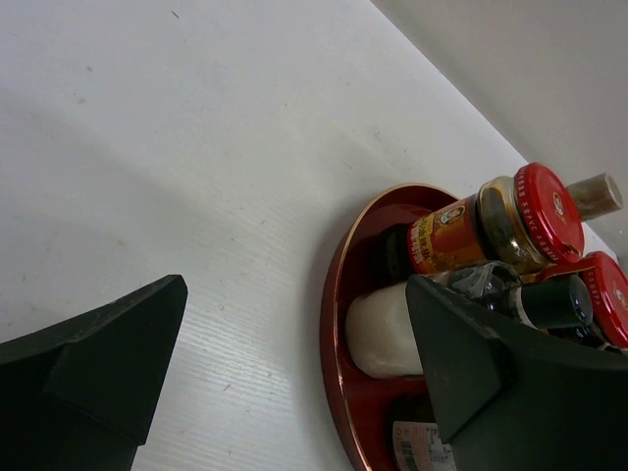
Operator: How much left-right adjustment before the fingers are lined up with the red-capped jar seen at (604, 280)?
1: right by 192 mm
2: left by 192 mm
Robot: 1: right by 192 mm
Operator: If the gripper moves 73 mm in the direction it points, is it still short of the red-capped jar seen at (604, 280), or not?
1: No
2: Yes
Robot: 1: No
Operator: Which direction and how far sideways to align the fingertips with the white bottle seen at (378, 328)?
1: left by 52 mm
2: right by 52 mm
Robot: 2: right by 52 mm
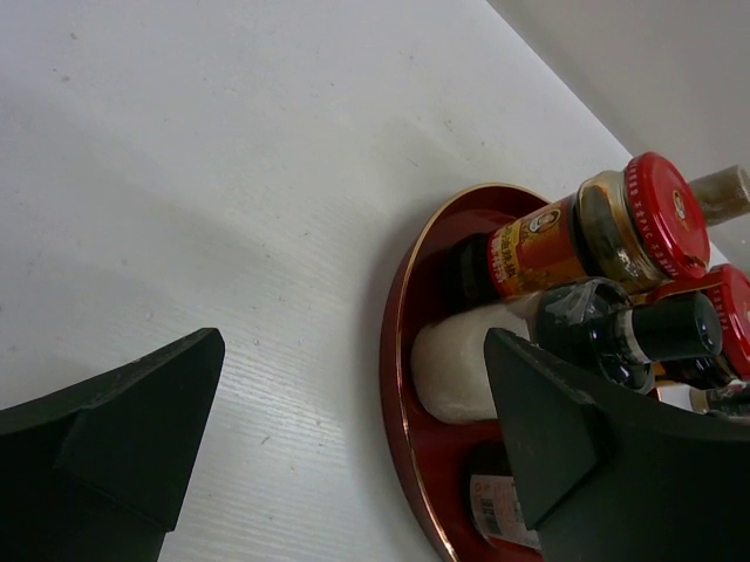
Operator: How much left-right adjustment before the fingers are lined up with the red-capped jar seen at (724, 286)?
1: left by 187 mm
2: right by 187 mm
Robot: 2: right by 187 mm
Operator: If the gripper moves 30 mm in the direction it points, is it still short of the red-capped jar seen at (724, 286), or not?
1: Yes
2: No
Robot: 1: Yes
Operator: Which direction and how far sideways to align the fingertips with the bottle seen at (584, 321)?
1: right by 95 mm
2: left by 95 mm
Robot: 1: right by 95 mm
